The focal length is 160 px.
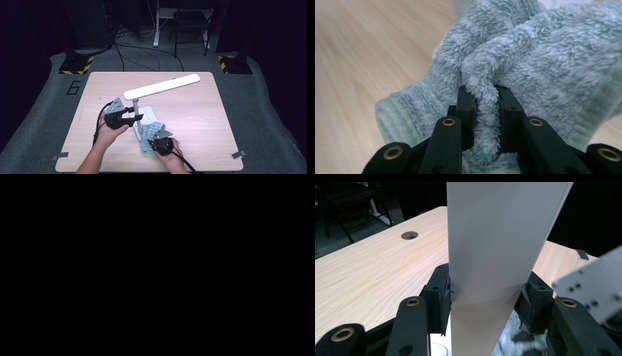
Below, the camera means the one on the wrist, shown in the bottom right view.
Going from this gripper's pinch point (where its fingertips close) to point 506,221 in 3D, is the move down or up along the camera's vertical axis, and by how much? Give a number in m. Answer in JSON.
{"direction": "up", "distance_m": 0.027}

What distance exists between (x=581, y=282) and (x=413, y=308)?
0.514ft

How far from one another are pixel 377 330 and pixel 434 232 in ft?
1.49

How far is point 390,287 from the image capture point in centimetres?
32.3

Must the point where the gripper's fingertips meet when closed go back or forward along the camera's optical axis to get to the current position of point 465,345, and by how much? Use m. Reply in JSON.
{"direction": "forward", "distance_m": 0.033}

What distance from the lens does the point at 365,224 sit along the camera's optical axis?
168.1 centimetres

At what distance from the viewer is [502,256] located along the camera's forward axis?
75mm

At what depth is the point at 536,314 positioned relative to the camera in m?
0.08

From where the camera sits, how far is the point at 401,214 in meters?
1.90

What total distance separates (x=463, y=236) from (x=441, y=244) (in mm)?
386

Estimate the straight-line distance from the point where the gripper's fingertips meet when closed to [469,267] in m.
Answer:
0.04

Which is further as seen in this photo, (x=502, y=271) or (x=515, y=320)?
(x=515, y=320)

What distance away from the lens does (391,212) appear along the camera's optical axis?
1.95 meters

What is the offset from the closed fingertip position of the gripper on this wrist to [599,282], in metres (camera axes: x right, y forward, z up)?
(0.109, 0.027, -0.005)

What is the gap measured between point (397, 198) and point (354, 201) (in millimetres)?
1181

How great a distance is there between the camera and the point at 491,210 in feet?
0.21

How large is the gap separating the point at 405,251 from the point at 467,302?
36.5 centimetres

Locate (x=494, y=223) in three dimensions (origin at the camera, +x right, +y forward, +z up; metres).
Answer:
(0.011, 0.066, 0.019)

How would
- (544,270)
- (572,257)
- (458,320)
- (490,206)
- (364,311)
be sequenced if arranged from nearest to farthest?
(490,206), (458,320), (364,311), (544,270), (572,257)

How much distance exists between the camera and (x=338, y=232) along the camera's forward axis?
5.147ft

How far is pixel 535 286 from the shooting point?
7.8 centimetres

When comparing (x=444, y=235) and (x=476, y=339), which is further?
(x=444, y=235)

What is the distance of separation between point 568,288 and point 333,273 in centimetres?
43.8

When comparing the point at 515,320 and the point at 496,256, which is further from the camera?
the point at 515,320

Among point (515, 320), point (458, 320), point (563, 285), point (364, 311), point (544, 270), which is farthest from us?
point (544, 270)

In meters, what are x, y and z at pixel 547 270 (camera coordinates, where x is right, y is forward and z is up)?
(0.198, 0.389, -0.002)

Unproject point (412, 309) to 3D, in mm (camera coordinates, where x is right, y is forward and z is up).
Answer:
(-23, 65, -17)
